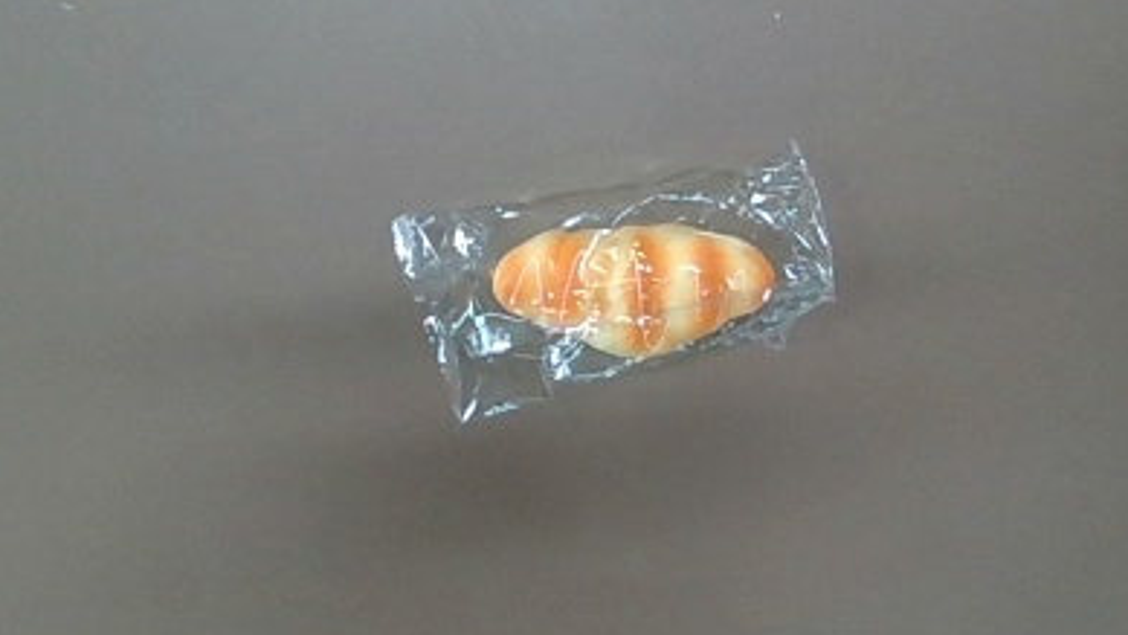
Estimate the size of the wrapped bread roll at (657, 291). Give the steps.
True size: about 12.9 cm
Edges: (500, 301), (775, 284)
Size in pixels = sqrt((775 - 500)^2 + (301 - 284)^2) = 276 px
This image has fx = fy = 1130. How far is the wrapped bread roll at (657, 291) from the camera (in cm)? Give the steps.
Distance from the camera = focal length * true size / size in pixels = 1130 * 12.9 / 276 = 52.8 cm
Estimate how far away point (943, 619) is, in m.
0.584
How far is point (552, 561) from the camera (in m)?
0.572
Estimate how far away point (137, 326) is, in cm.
54.2
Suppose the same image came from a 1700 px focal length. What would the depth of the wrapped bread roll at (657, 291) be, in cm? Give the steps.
Distance from the camera = focal length * true size / size in pixels = 1700 * 12.9 / 276 = 79.5 cm
